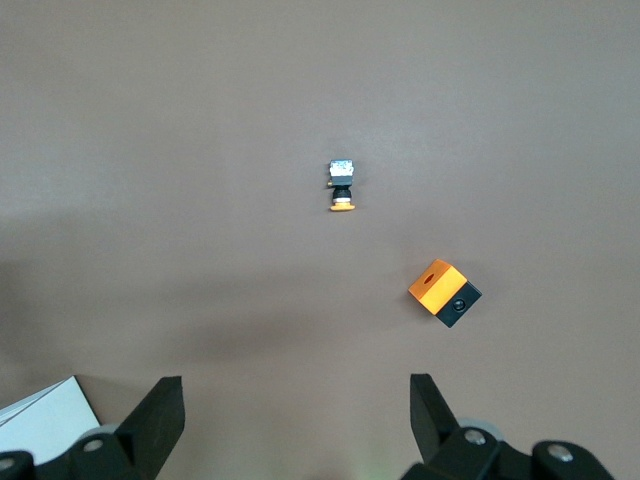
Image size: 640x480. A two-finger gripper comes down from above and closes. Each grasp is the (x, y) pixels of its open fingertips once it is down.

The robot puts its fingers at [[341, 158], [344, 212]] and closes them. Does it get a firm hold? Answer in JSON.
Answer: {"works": true}

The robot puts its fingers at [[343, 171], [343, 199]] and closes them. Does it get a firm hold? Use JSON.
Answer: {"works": false, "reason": "too_narrow"}

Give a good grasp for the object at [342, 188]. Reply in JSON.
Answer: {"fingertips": [[324, 186], [357, 185]]}

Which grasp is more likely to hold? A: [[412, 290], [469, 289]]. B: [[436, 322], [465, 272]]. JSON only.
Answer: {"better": "B", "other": "finger_hits_object"}

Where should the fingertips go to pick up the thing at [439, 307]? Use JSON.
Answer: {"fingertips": [[422, 311], [466, 274]]}

